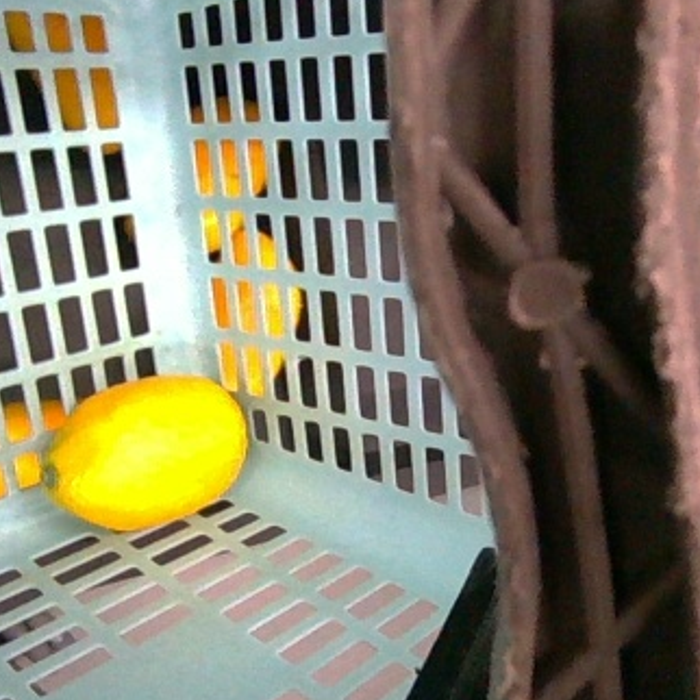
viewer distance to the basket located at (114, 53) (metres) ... 0.315
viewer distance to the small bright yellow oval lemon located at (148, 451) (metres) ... 0.314
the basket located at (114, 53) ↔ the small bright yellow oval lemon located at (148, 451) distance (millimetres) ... 146
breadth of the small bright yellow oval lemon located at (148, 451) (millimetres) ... 73
